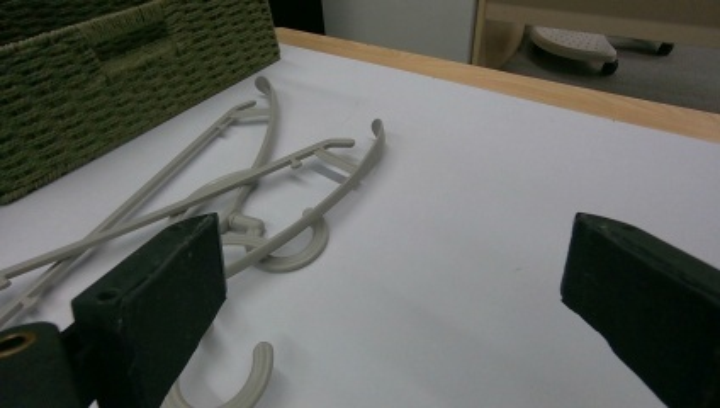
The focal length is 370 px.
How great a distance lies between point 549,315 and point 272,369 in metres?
0.171

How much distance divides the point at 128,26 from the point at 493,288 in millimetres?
425

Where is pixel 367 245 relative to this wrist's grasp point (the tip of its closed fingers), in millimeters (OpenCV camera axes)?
(-3, 25, 166)

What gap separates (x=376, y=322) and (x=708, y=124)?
0.395 metres

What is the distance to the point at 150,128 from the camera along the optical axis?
16.92 inches

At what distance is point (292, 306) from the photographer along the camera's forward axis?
247 mm

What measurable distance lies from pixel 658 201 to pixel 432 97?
0.236 meters

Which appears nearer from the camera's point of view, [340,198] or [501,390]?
[501,390]

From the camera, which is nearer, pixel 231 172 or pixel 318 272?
pixel 318 272

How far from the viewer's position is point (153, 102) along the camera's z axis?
422 mm

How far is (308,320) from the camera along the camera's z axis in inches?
9.40

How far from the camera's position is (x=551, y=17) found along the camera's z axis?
4.029ft

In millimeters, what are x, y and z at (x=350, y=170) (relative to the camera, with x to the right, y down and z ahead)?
(-7, -28, 318)

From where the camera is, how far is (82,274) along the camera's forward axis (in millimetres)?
282

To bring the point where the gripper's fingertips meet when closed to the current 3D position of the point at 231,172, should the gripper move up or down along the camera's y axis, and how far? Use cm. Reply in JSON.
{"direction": "up", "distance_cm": 3.5}

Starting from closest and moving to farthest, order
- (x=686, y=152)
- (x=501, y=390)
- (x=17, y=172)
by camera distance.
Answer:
(x=501, y=390)
(x=686, y=152)
(x=17, y=172)

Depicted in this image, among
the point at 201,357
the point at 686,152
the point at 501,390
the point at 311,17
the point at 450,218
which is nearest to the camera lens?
the point at 501,390

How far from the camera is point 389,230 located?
11.32 inches

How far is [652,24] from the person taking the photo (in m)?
1.087

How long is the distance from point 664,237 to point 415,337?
7.68 inches

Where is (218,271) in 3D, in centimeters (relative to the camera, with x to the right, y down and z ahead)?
(-3.3, 1.6, 8.6)

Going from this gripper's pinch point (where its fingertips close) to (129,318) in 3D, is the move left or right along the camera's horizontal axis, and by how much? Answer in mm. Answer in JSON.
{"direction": "left", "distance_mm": 45}

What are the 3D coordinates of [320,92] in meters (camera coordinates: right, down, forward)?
(-0.049, -0.137, 0.457)

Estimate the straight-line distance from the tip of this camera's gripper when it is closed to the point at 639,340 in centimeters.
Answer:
6.5

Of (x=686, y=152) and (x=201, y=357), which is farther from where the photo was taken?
(x=686, y=152)

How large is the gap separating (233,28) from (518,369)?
0.481 meters

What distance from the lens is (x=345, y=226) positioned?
0.963 ft
